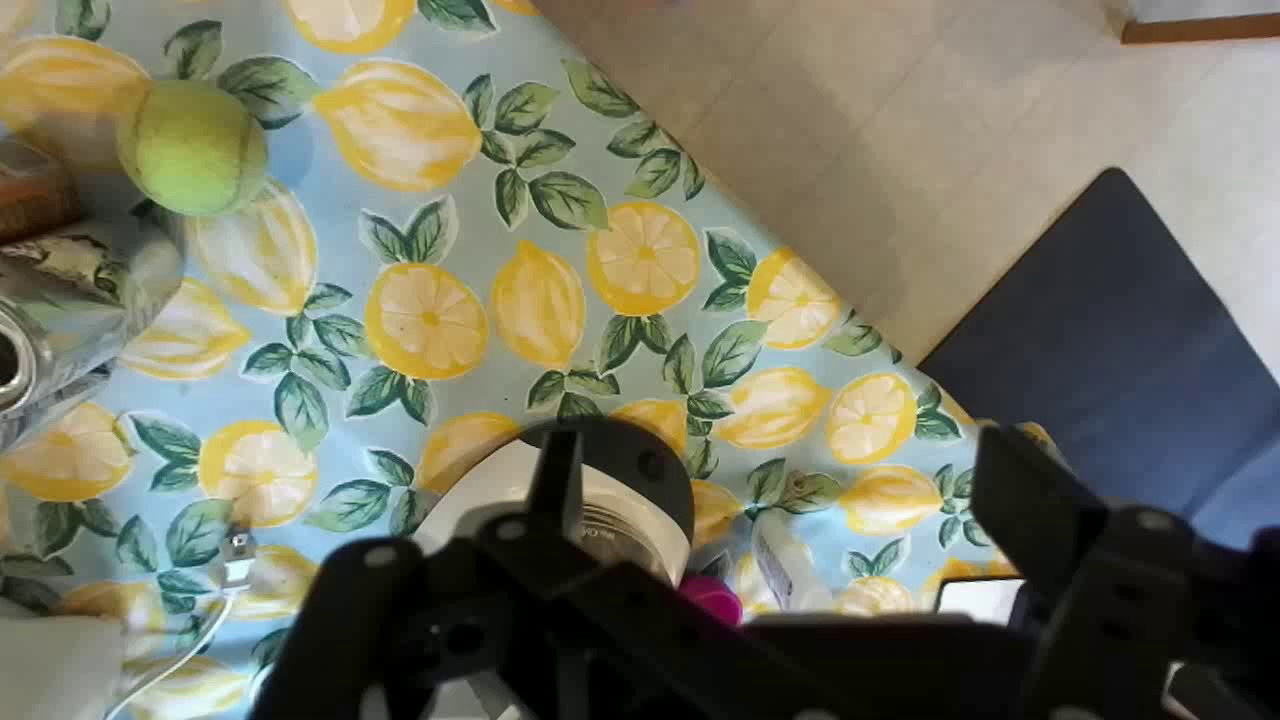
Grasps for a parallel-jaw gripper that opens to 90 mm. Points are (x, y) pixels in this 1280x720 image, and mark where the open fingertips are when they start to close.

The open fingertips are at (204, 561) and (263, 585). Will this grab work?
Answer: Yes

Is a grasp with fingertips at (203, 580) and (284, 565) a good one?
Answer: Yes

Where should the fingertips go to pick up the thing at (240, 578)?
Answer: [[211, 573], [273, 572]]

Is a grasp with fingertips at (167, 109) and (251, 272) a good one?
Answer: No

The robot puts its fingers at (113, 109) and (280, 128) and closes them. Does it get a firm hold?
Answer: Yes

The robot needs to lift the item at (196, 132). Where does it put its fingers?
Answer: [[153, 60], [244, 229]]

